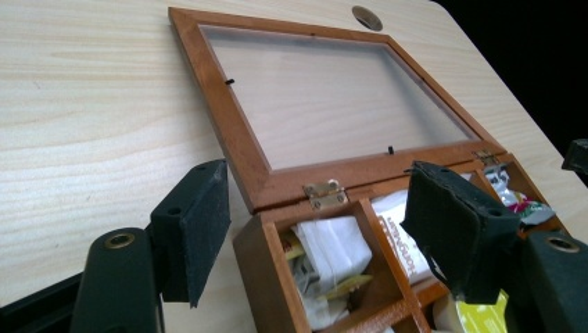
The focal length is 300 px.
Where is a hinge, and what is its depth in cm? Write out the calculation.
Pixel: (325, 193)
Edges: (323, 183), (328, 208)
Apparent size = √((328 - 323)² + (208 - 183)²) = 25 px
Actual size ≈ 1.5 cm
Distance = focal length · actual size / apparent size = 300 · 1.5 / 25 = 18.0 cm
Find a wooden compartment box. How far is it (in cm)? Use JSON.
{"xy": [332, 111], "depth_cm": 28.2}
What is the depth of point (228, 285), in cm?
17.1
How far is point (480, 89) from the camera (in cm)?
44.7
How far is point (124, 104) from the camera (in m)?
0.199
